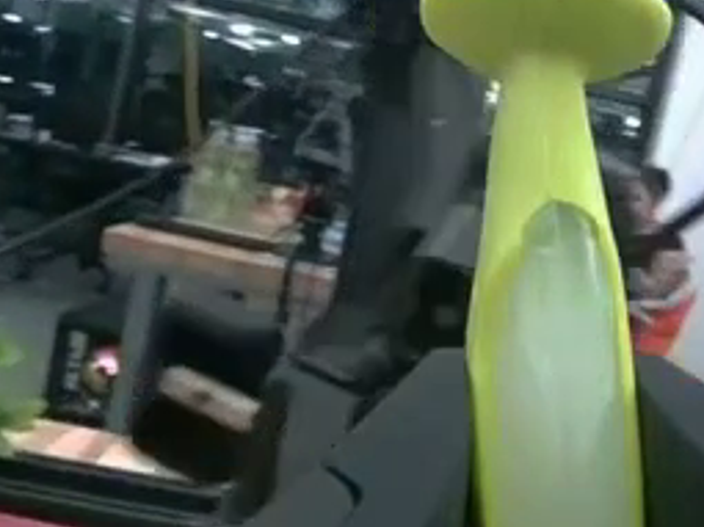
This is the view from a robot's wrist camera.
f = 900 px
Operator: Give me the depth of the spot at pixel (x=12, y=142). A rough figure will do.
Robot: 163 in
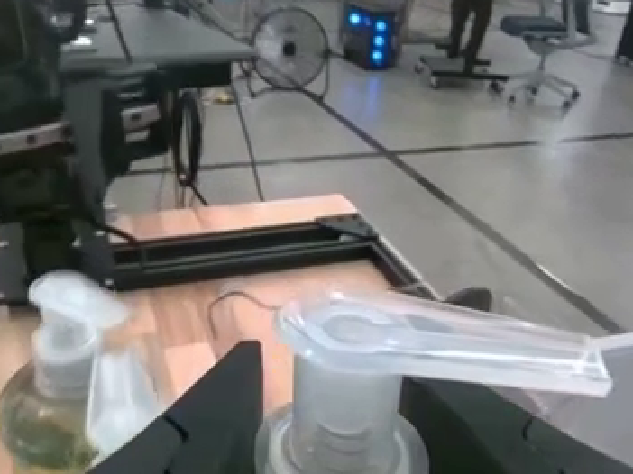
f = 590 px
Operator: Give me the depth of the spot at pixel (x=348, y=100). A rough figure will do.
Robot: 196 in
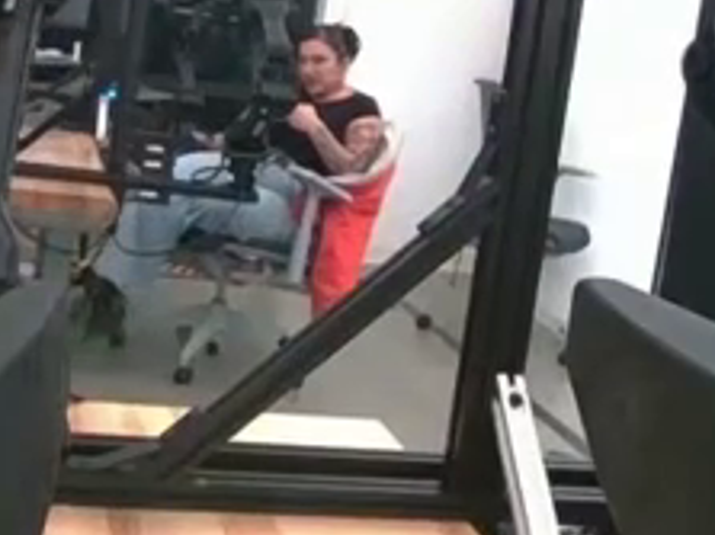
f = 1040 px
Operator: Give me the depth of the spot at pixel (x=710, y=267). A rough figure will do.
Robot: 118 in
